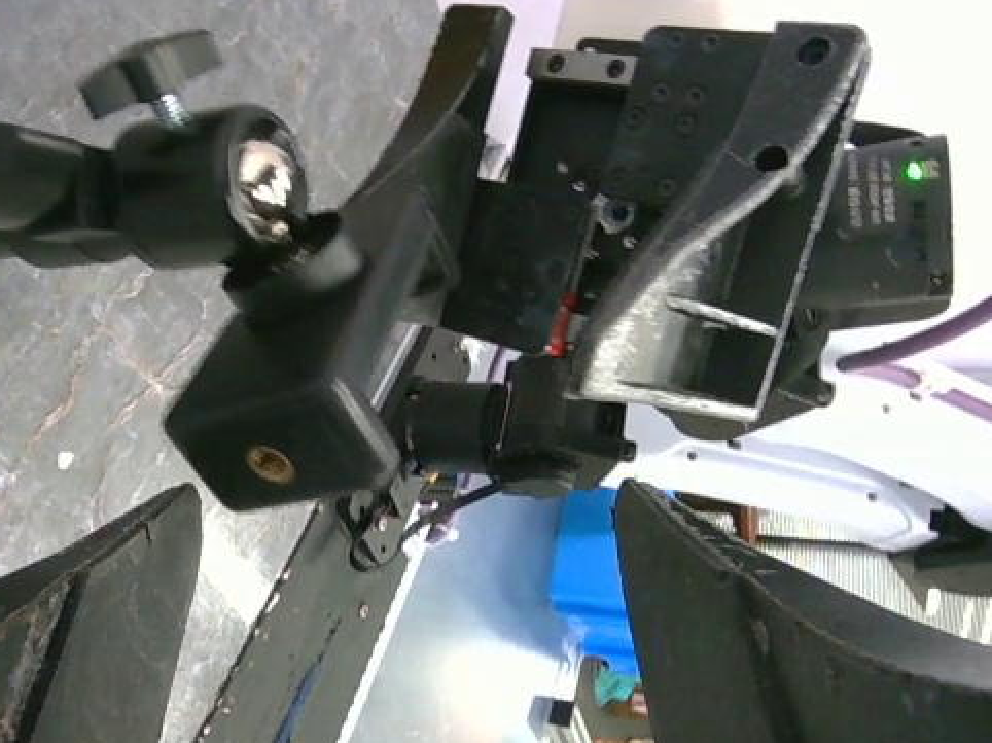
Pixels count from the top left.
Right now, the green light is 21.0 centimeters from the gripper tips.
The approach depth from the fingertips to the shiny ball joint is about 3.3 centimeters.
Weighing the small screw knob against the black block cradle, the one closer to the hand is the black block cradle.
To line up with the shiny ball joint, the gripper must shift left.
